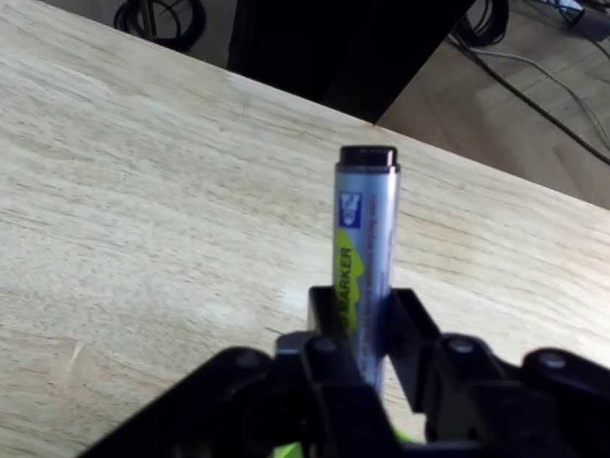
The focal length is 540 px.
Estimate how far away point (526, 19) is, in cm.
122.4
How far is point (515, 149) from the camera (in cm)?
116.9
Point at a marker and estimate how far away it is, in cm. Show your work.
Location: (364, 209)
Endpoints: (332, 265), (391, 269)
Size in pixels = sqrt((391 - 332)^2 + (269 - 265)^2) = 59 px
Actual size ≈ 1.7 cm
Distance from the camera = focal length * actual size / size in pixels = 540 * 1.7 / 59 = 15.6 cm
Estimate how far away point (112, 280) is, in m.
0.313
